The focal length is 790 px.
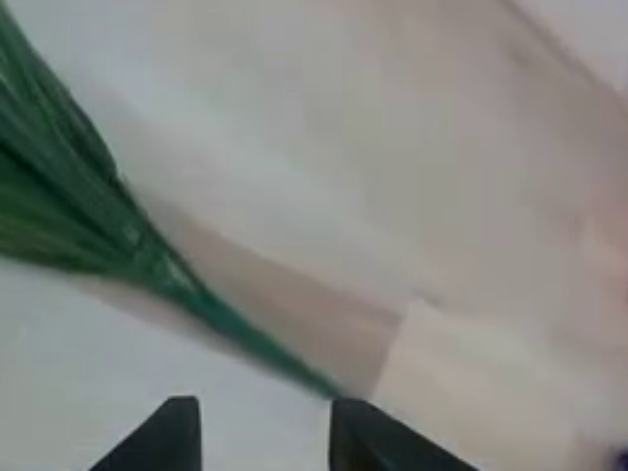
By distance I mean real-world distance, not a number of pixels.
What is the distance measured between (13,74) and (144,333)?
0.07m

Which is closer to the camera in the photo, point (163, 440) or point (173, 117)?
point (163, 440)

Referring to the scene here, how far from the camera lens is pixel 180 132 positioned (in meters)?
0.19

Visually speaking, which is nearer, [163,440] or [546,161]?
[163,440]

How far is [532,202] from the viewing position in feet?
0.86

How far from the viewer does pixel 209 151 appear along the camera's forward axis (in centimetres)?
19.1

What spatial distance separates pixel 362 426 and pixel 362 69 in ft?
0.46

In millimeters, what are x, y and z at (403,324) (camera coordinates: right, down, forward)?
(25, 26, 234)

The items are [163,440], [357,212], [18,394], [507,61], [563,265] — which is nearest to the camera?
[163,440]

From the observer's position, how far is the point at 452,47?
0.24 metres

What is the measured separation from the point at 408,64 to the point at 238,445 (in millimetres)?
114

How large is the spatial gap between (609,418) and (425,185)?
0.423 feet

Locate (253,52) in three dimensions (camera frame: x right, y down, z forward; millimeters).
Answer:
(-16, -44, 196)

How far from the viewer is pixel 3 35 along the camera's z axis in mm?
158

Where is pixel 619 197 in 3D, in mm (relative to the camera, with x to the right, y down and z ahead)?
(103, -12, 290)

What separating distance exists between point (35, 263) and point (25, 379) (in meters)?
0.03

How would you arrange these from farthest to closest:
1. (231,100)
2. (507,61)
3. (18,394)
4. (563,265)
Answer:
(563,265) > (507,61) > (231,100) > (18,394)

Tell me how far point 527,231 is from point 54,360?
0.520ft

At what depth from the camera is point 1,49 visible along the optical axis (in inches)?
6.22

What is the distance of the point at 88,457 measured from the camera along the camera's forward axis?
0.577 ft

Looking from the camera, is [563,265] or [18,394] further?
[563,265]

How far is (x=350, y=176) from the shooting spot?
8.56 inches

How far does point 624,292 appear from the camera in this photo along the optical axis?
0.976ft
